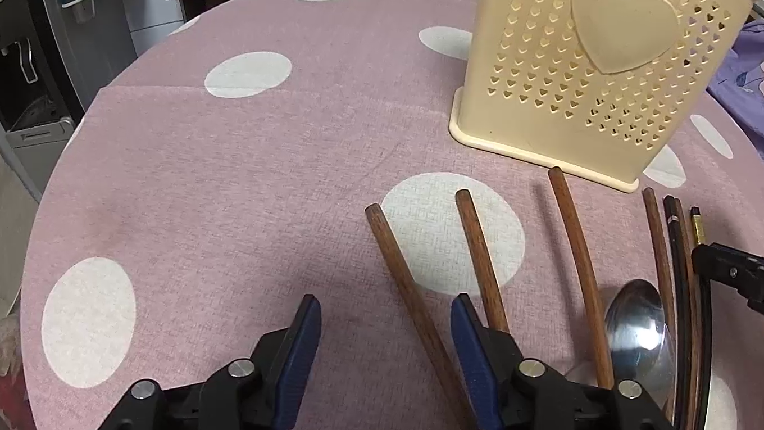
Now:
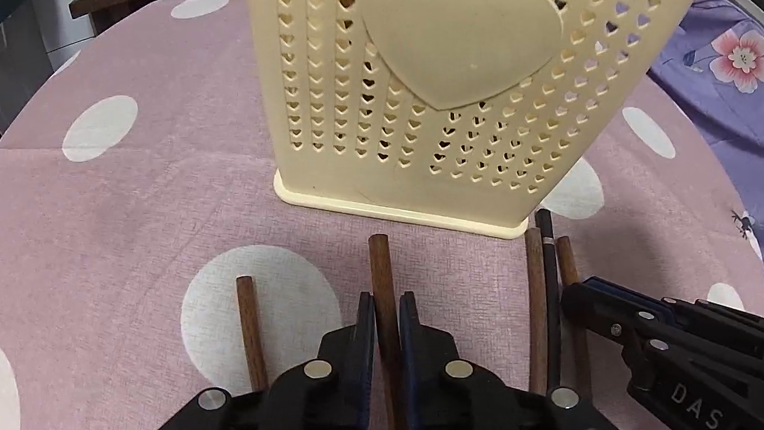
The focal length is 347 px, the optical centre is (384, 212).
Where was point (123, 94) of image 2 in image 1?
[269, 51]
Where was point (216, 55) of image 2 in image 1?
[360, 31]
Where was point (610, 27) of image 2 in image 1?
[703, 29]
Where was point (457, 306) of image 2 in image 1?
[601, 232]
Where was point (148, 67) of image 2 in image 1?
[289, 33]
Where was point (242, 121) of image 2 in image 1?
[406, 82]
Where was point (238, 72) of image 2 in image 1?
[387, 46]
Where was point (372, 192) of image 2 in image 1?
[536, 140]
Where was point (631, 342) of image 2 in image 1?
moved
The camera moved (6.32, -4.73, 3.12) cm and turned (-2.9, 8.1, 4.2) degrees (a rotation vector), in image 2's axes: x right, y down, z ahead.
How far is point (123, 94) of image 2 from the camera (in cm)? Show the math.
In image 1: (269, 51)
Lens distortion: too large to triangulate
Depth ~ 20.2 cm
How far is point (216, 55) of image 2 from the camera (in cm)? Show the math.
In image 1: (360, 31)
Lens distortion: too large to triangulate
Depth ~ 23.7 cm
